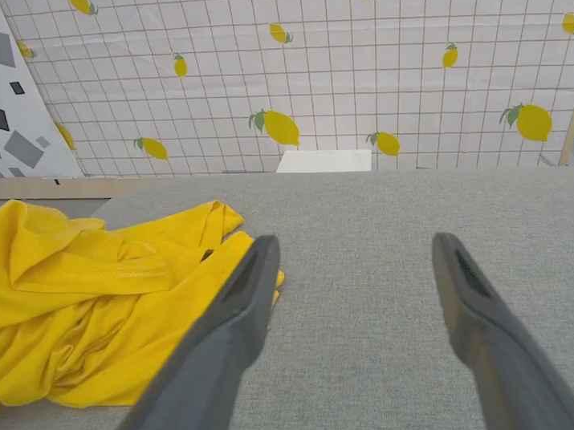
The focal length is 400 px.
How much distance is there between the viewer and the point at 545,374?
60 mm

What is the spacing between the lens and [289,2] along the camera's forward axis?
2.596ft

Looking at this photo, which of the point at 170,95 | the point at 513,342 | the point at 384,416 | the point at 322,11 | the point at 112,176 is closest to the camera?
the point at 513,342

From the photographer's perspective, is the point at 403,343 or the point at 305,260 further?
the point at 305,260

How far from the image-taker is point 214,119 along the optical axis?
97.5 centimetres

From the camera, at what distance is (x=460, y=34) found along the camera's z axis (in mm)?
757

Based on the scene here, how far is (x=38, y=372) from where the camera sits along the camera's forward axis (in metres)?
0.225

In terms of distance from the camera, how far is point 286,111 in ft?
3.049

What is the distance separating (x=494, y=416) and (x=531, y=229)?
296mm

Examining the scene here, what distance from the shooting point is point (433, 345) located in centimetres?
23.2

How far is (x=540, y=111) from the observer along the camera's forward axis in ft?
2.650

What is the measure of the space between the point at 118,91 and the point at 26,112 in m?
0.270

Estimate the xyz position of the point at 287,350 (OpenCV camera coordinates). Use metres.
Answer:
(0.001, 0.087, 0.250)

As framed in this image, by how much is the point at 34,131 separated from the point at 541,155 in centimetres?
127.9

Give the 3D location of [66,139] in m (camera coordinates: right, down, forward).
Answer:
(-0.566, -0.197, 1.090)

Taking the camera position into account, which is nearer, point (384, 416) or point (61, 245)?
point (384, 416)

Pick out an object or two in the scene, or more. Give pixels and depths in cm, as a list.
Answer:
- garment (37,314): 23.3 cm

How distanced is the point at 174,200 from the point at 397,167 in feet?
2.129
